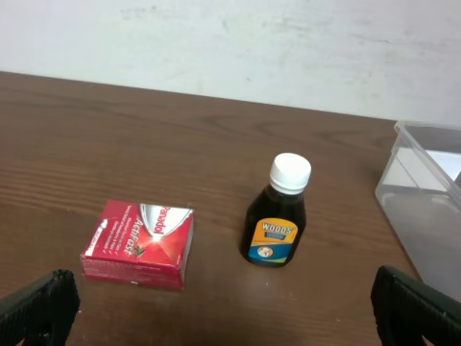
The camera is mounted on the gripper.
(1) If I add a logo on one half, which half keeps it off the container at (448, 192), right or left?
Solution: left
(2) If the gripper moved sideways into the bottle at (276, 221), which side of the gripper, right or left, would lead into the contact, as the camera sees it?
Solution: right
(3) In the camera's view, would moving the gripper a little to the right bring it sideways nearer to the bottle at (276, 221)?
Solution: yes
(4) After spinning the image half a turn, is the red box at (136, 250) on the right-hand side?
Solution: yes
